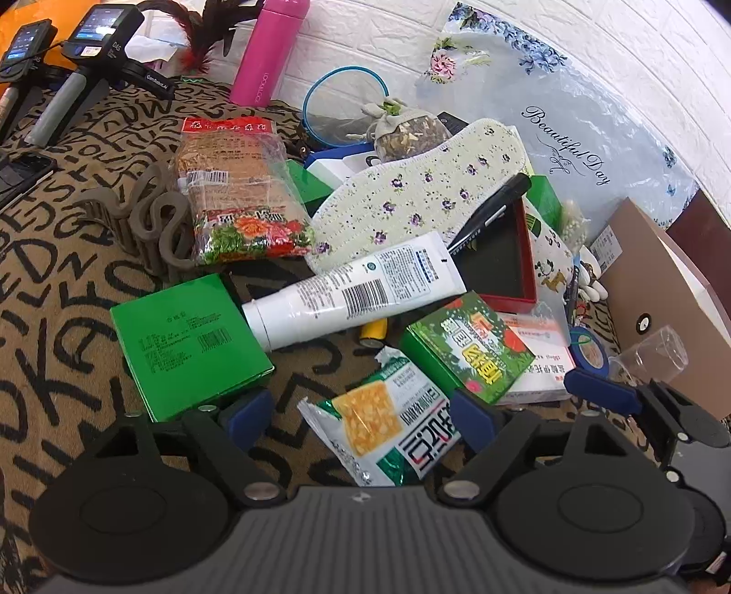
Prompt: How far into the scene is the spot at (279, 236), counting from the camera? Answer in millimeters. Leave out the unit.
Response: 164

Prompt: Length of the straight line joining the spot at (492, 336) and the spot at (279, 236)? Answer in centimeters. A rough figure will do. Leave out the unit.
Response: 13

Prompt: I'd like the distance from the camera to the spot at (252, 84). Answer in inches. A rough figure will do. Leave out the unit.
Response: 15

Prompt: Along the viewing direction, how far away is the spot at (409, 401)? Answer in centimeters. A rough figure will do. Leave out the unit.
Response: 15

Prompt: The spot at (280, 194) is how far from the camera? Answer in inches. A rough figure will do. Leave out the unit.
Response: 8

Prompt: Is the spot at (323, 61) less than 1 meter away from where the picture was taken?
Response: Yes

